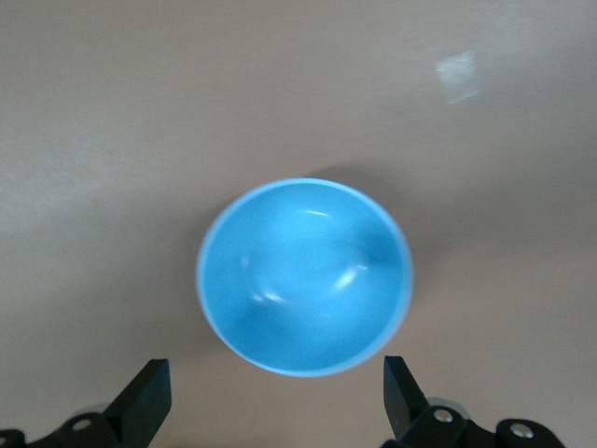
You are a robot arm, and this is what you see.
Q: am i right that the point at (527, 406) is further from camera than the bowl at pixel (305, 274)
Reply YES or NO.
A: YES
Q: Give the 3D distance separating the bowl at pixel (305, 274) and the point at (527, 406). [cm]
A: 23.6 cm
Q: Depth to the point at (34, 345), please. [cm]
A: 30.2 cm
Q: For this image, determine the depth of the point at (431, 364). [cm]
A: 30.7 cm
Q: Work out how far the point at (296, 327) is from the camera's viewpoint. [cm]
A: 26.9 cm
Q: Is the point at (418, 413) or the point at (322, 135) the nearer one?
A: the point at (418, 413)
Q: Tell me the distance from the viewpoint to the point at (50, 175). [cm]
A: 26.8 cm
